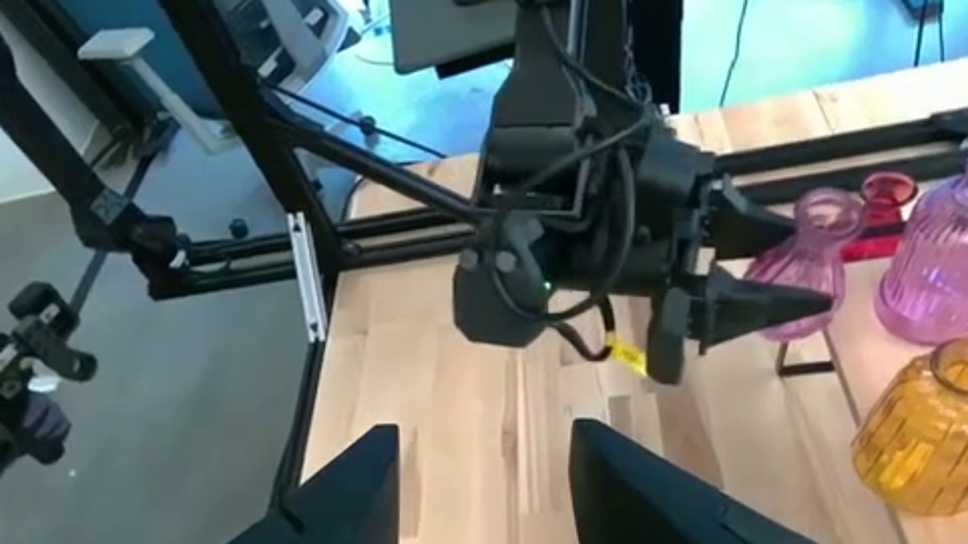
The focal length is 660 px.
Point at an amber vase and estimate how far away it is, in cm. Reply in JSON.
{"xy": [944, 420], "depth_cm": 31.6}
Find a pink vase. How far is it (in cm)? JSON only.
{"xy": [802, 263], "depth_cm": 40.7}
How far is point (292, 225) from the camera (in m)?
0.779
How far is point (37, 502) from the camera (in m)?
1.908
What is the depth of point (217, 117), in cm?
193.6
